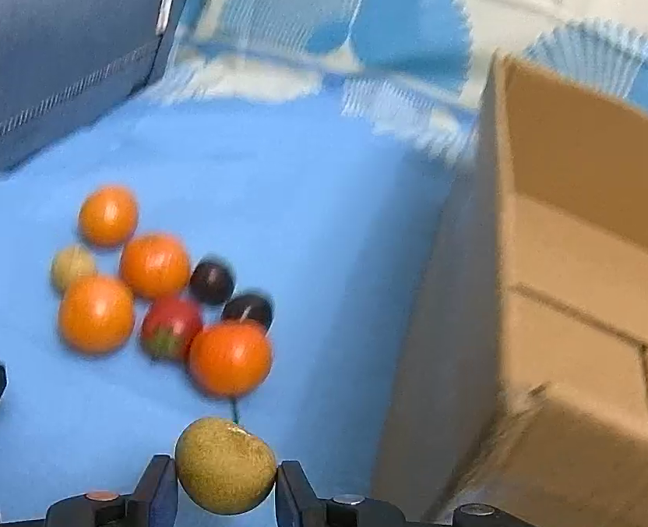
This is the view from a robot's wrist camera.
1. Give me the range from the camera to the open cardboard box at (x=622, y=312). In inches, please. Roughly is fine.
14 in.
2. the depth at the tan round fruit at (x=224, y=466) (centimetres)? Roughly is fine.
13 cm.
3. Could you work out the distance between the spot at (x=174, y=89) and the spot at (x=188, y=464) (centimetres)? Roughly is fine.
52 cm.
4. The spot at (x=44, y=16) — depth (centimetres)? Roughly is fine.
39 cm.
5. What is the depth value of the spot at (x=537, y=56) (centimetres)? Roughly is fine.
57 cm.
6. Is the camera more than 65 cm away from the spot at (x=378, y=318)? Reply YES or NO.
NO.
